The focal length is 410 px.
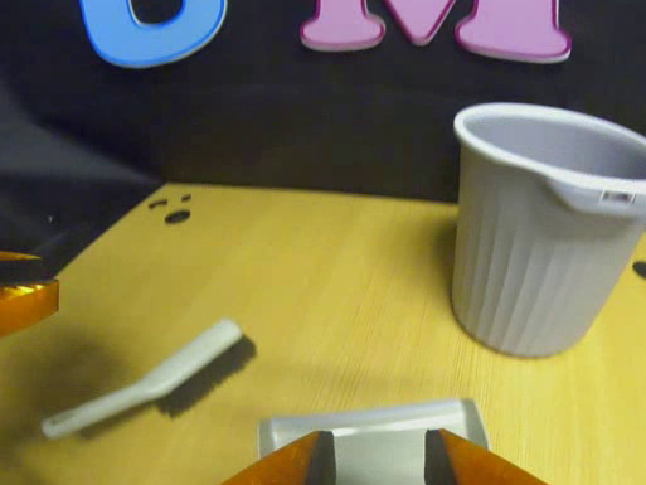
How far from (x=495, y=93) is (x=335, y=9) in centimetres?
25.3

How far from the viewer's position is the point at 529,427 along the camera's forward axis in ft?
1.098

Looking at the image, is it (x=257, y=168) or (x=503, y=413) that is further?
(x=257, y=168)

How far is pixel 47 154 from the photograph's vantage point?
0.684 m

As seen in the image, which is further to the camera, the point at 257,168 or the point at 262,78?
the point at 257,168

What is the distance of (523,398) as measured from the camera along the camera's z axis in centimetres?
36.6

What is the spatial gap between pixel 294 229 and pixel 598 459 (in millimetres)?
582

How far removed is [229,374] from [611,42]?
668mm

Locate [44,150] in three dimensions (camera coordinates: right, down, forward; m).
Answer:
(-0.588, -0.224, 0.677)

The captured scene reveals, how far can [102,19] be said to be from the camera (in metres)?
0.467

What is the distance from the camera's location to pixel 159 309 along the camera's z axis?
0.549m

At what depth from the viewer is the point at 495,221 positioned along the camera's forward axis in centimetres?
33.6

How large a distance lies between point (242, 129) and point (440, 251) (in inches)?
15.64

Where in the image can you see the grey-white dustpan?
[380, 483]

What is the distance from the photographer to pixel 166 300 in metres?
0.564

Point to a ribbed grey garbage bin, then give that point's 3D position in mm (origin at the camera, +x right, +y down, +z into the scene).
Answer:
(542,245), at (187, 0, 310)

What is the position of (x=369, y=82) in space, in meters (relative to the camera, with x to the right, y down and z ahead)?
(0.060, -0.260, 0.534)

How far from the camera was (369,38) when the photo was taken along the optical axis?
0.473 m

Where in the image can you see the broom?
(160,379)

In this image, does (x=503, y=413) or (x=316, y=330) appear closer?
(x=503, y=413)
